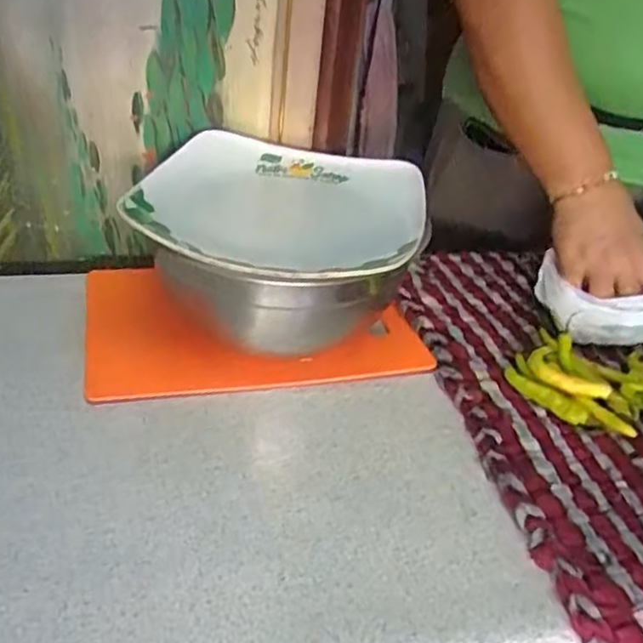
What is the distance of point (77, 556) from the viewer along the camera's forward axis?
0.38m

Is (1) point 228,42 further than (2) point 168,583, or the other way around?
(1) point 228,42

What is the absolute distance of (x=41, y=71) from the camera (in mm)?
567

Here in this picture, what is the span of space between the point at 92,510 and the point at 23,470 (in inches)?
2.31

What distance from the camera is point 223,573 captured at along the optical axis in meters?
0.39

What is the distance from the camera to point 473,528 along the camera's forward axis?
17.08 inches

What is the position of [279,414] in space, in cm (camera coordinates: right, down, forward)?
(-3.2, 6.9, 50.0)

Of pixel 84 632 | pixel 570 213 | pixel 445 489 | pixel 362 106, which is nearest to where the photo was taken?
pixel 84 632

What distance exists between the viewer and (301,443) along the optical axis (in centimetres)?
47.8

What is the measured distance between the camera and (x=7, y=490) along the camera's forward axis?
41.3cm

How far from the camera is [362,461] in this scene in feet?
1.55

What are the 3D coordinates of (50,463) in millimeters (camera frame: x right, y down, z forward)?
(-179, 94, 434)

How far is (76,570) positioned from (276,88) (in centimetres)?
45.7

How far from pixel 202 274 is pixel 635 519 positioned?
1.055 ft

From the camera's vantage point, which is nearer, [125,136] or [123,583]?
[123,583]

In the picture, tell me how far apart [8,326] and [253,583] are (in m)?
0.33

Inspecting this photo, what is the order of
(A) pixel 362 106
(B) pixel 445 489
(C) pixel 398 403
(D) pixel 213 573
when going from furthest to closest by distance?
(A) pixel 362 106 > (C) pixel 398 403 > (B) pixel 445 489 > (D) pixel 213 573

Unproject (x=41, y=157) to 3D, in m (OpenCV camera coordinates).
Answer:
(-0.265, -0.155, 0.613)

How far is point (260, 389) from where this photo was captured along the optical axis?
527 mm

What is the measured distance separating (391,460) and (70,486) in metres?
0.22

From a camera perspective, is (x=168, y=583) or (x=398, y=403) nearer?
(x=168, y=583)

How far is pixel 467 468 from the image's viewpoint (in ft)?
1.56

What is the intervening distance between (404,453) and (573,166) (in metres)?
0.30
